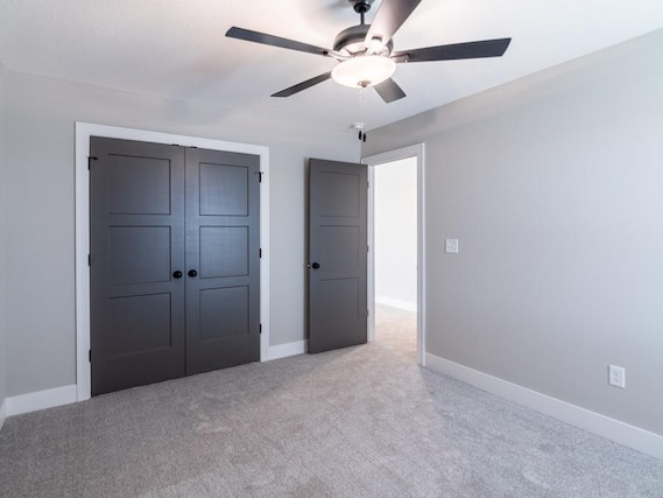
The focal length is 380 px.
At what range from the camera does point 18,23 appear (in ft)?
6.69

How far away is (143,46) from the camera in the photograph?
7.61 feet

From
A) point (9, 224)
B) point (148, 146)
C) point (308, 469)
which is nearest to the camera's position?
point (308, 469)

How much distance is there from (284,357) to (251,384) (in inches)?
28.9

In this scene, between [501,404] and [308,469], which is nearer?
[308,469]

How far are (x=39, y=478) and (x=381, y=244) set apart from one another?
591 centimetres

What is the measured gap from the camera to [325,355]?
4004 mm

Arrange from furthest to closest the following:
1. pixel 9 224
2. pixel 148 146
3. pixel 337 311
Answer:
pixel 337 311
pixel 148 146
pixel 9 224

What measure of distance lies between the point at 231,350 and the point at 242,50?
8.46 feet

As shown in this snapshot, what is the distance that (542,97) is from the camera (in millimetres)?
2802

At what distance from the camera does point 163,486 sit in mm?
1889

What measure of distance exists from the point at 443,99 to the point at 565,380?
2439mm

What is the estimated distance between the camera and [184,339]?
332 cm

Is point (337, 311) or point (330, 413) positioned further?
point (337, 311)

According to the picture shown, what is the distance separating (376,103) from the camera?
11.3 ft

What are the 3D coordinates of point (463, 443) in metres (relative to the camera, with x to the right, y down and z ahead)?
(0.81, 1.20, 2.35)

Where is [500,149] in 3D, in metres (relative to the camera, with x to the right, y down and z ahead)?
(1.36, -0.80, 3.08)

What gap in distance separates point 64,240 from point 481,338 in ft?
11.4

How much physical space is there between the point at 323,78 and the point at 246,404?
2.33 meters

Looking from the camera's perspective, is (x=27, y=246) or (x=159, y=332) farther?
(x=159, y=332)

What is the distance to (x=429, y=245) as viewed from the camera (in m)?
3.69

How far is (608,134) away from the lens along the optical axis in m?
2.48

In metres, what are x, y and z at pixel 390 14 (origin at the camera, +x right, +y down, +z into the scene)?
(0.24, -0.94, 1.52)
